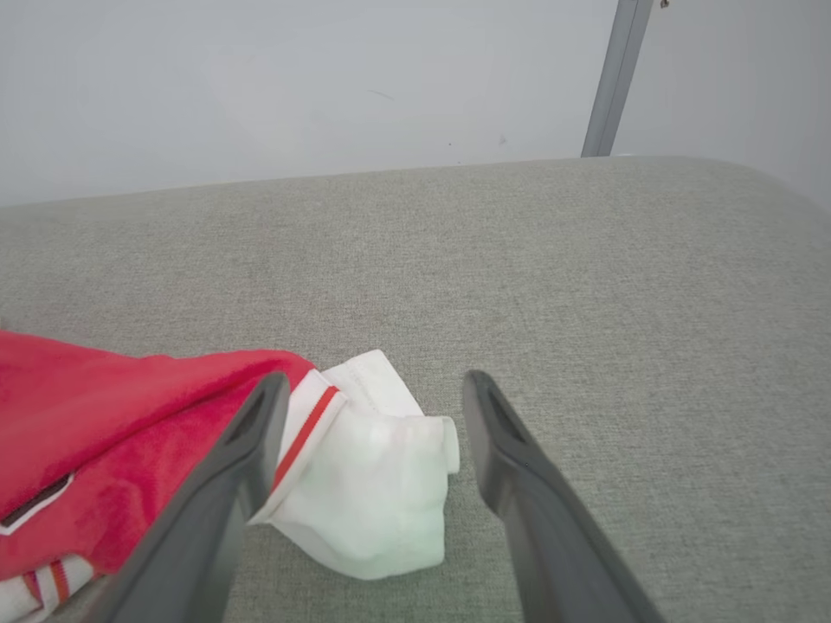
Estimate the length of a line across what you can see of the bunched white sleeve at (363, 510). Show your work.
Real span ≈ 7.6 cm
Edges: (337, 572), (412, 397)
Apparent span = √((412 − 337)² + (572 − 397)²) = 190 px
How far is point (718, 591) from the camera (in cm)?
14.4
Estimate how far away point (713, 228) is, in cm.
29.0
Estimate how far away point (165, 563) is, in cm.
6.1
